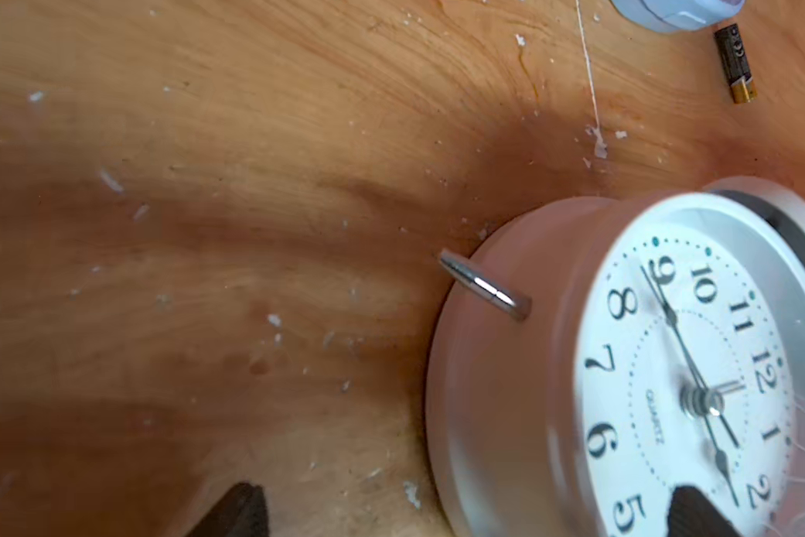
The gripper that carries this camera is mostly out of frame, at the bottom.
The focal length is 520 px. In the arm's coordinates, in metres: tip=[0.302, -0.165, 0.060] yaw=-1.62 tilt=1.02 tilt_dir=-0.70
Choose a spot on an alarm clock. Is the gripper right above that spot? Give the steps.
Alarm clock: pixel (634, 370)
Where the gripper would land: (355, 480)
Error right in the picture: about 0.049 m
Error up in the picture: about 0.024 m
Picture right, in the arm's axes = (cos(yaw), sin(yaw)) = (cos(-1.62), sin(-1.62)) = (-0.049, -0.999)
Picture up, in the arm's axes = (-sin(yaw), cos(yaw)) = (0.999, -0.049)
Move = error right * picture right + error up * picture up = 0.049 * (-0.049, -0.999) + 0.024 * (0.999, -0.049) = (0.022, -0.050) m
Target = tip + move = (0.302, -0.165) + (0.022, -0.050) = (0.324, -0.215) m
Length of the move = sqrt(0.022^2 + (-0.050)^2) = 0.055 m
Lined up (within 0.02 m)? 0.055 >= 0.02, so no
